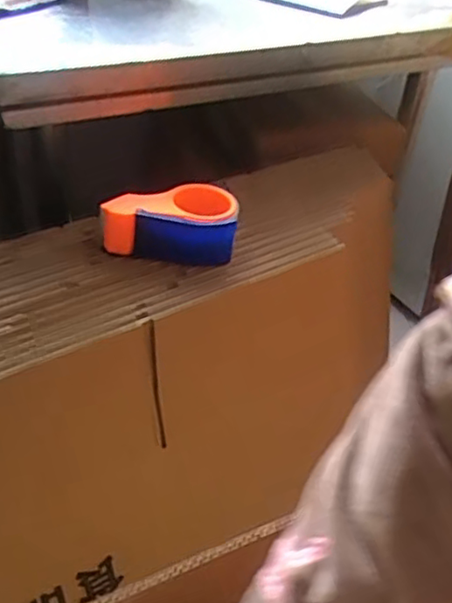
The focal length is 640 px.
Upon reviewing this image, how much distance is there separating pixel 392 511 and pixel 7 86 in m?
0.56

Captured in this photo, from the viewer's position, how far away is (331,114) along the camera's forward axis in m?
1.10

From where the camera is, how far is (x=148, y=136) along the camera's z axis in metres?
0.86

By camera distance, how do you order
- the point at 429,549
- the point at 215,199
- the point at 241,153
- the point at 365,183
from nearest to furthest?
the point at 429,549 → the point at 215,199 → the point at 241,153 → the point at 365,183

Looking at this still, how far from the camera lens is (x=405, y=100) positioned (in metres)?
1.16

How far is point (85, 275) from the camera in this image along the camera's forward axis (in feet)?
2.31

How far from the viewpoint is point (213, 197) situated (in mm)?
778

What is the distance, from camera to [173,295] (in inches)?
27.80

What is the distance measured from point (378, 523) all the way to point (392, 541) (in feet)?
0.03

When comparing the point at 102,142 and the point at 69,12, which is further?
the point at 69,12

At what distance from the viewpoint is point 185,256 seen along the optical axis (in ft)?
2.52

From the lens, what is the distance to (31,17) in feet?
2.79

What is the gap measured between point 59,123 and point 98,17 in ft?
1.14

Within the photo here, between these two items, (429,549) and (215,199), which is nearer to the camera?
(429,549)

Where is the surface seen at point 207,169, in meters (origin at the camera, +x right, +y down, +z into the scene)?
(-0.030, -0.213, 1.026)

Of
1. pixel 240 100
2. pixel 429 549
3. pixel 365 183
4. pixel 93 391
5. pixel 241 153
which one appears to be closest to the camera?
pixel 429 549

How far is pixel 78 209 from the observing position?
905 millimetres

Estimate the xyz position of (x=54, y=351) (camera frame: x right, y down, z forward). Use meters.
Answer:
(-0.166, 0.049, 0.609)

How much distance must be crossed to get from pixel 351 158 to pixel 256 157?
0.21m

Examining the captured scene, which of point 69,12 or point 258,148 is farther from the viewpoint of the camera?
point 258,148

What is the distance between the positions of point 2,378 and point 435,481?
42.1 cm

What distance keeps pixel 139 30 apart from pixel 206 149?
0.22 metres

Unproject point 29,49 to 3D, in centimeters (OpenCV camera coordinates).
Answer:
(-29.4, -37.7, 93.5)
